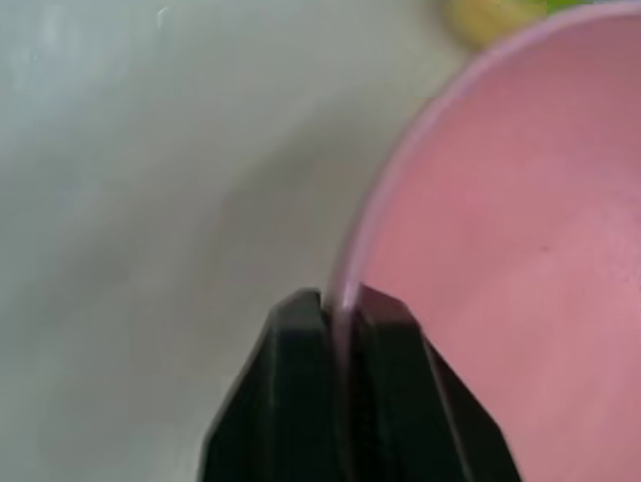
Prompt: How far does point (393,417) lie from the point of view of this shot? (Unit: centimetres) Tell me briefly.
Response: Estimated at 6.4 cm.

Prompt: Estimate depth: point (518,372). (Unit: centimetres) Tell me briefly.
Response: Close to 14.0 cm.

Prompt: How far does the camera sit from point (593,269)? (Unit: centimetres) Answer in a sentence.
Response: It's roughly 14.4 cm from the lens.

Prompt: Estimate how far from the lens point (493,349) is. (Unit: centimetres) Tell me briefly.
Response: Maybe 13.8 cm.

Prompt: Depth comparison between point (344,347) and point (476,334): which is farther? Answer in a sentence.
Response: It's point (476,334).

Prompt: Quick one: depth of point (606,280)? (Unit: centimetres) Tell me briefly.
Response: 14.6 cm from the camera.

